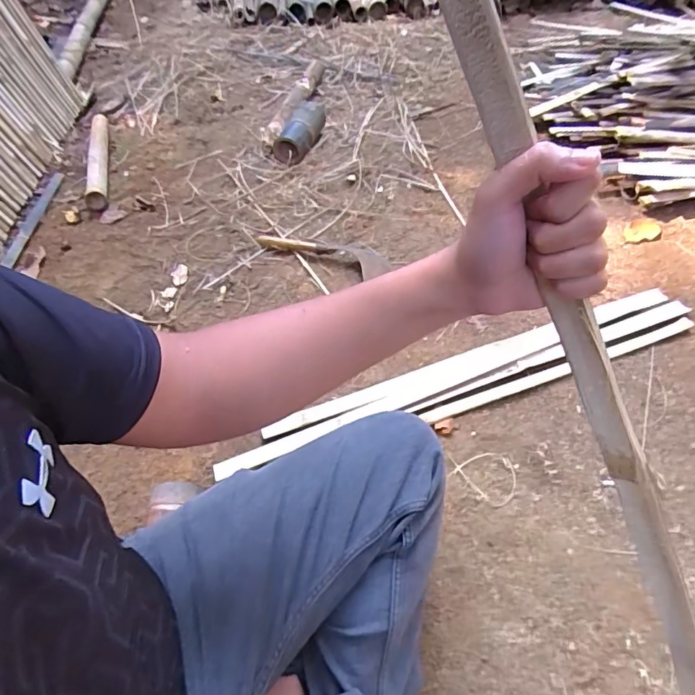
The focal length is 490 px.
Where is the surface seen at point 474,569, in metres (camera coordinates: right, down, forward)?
(0.189, 0.331, 0.726)

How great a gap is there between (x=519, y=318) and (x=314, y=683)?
0.81 m

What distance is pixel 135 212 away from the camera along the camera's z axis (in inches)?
57.38

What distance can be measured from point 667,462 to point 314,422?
0.61m

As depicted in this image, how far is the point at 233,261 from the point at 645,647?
3.625 feet

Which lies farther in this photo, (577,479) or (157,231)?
(157,231)

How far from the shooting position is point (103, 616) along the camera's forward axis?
274 millimetres

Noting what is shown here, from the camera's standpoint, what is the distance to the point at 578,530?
29.78 inches

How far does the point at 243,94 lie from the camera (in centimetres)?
200.9

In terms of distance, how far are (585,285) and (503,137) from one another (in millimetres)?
104

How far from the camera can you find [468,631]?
2.207 ft

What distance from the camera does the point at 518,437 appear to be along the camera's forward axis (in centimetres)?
87.5

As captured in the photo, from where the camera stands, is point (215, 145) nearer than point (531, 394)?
No

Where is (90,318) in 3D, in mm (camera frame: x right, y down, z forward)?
(-175, -20, 330)

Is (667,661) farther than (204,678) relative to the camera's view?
Yes

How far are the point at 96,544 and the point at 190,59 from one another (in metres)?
2.40

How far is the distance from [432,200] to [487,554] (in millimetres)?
979

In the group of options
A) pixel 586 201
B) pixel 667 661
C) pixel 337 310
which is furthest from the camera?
pixel 667 661

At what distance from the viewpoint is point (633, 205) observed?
1282mm

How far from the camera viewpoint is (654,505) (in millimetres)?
363

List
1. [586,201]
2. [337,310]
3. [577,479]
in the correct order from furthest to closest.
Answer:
[577,479] → [337,310] → [586,201]

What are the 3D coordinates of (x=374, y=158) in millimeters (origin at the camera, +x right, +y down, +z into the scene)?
(85, -594, 1525)

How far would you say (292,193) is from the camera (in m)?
1.44
